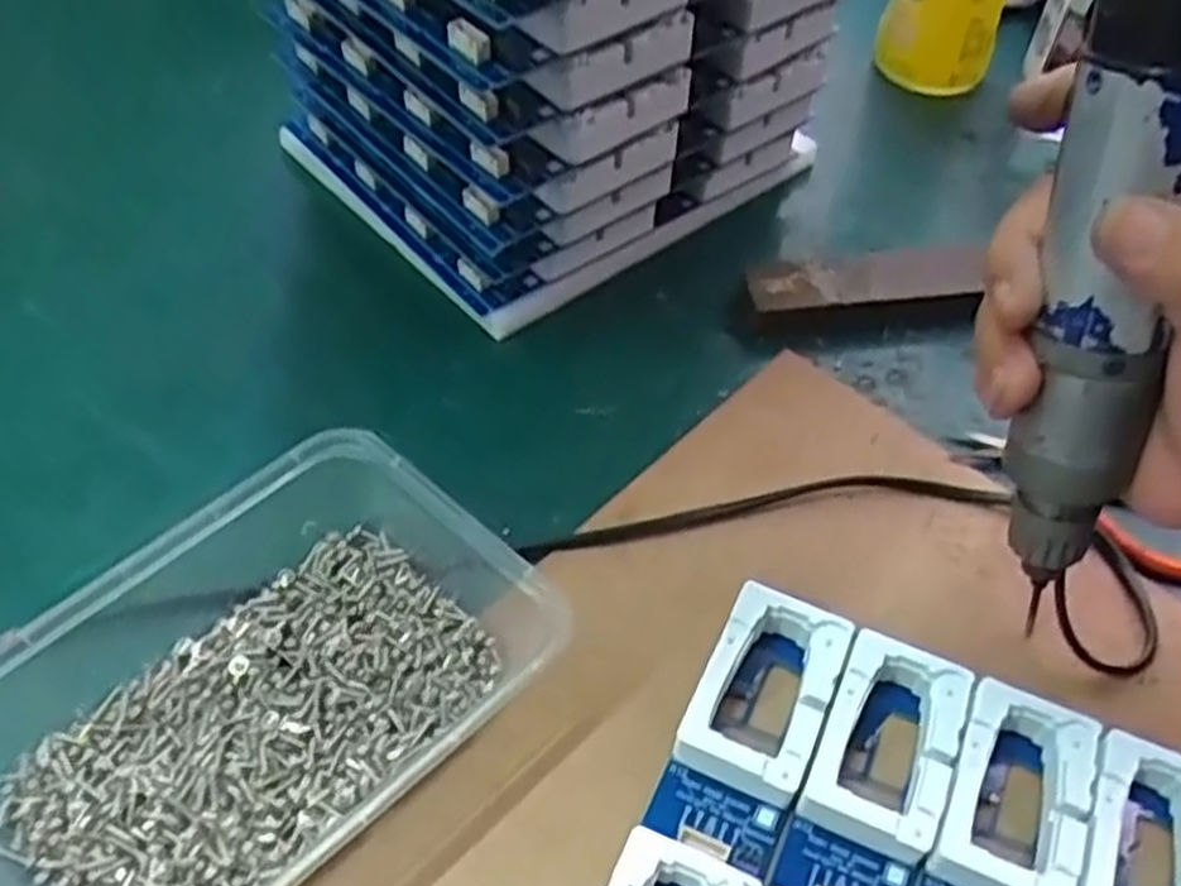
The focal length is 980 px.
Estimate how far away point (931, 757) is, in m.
0.29
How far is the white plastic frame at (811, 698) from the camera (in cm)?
31.3
